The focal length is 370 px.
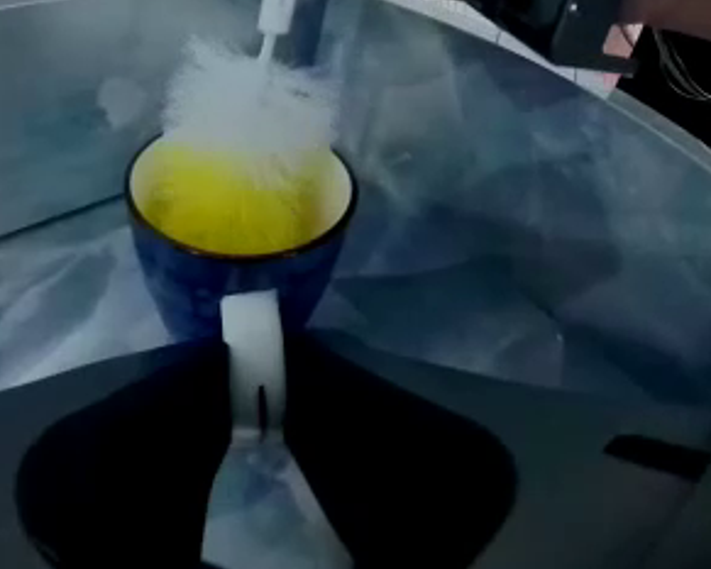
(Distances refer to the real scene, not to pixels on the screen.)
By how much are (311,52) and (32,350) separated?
0.265m

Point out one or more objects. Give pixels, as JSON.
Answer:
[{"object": "cup", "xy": [235, 235]}]

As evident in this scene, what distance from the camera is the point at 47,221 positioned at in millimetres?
177

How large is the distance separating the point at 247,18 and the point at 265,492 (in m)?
0.249

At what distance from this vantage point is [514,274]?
25.1 cm

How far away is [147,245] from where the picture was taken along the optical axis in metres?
0.111

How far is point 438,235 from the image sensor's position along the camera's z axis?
26.9 centimetres

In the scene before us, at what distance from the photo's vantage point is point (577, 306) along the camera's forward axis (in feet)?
0.766

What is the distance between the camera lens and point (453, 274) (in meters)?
0.252

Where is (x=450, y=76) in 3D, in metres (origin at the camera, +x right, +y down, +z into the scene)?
(0.062, -0.116, 0.197)

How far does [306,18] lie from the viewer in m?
0.210

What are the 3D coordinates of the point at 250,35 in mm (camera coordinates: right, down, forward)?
(-60, -153, 186)

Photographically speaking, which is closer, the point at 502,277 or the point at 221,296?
the point at 221,296

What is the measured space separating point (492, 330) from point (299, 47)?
228mm

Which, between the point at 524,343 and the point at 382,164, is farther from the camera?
the point at 382,164

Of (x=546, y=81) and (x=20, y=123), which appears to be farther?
(x=546, y=81)

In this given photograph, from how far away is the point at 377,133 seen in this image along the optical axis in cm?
25.5

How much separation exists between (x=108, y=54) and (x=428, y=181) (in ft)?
0.707
